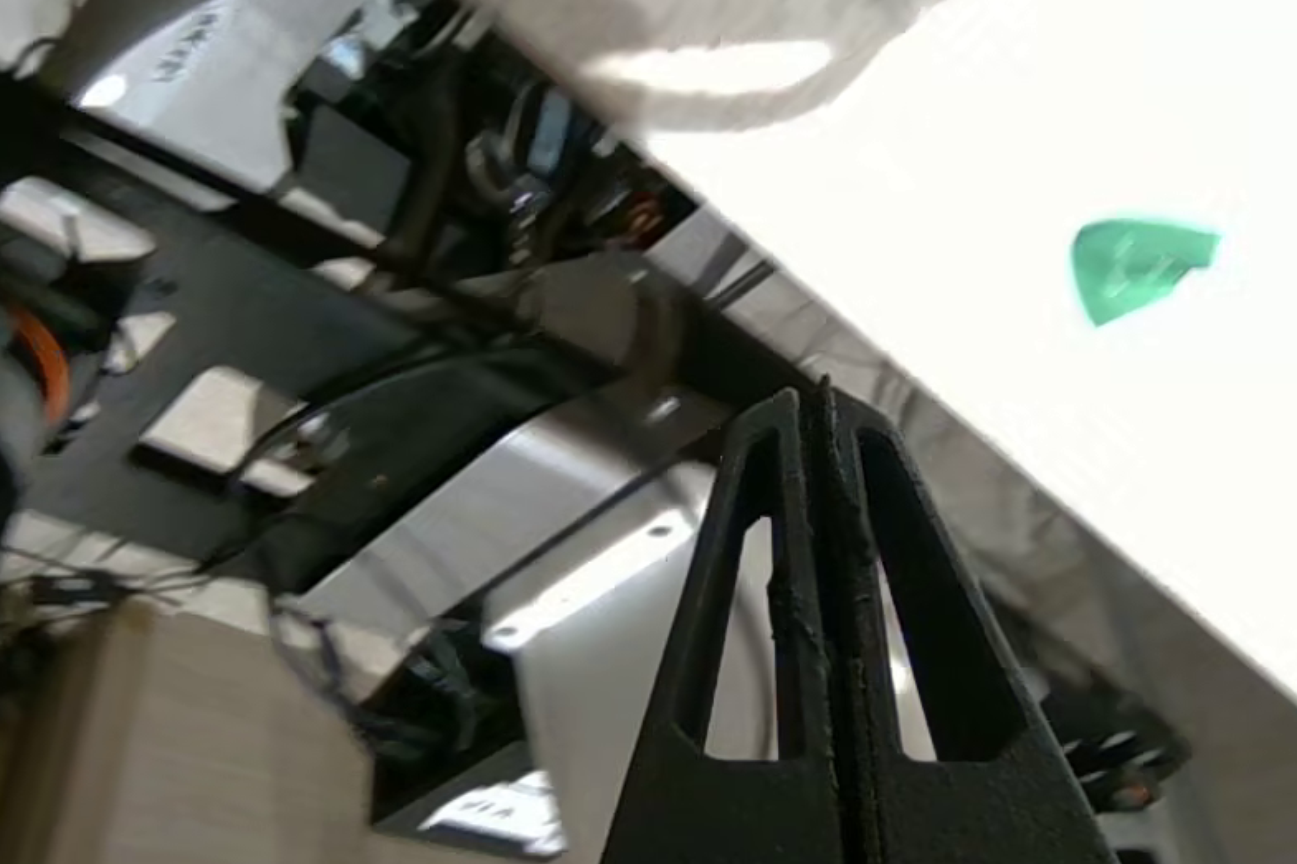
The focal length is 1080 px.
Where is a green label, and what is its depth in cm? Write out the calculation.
Position in the image: (1135, 265)
Edges: (1074, 285), (1200, 228)
Size in pixels = sqrt((1200 - 1074)^2 + (285 - 228)^2) = 138 px
Real size ≈ 2.8 cm
Depth = focal length * real size / size in pixels = 1080 * 2.8 / 138 = 21.9 cm
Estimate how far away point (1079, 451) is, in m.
0.287
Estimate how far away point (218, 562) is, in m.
0.404
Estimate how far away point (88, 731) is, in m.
1.724
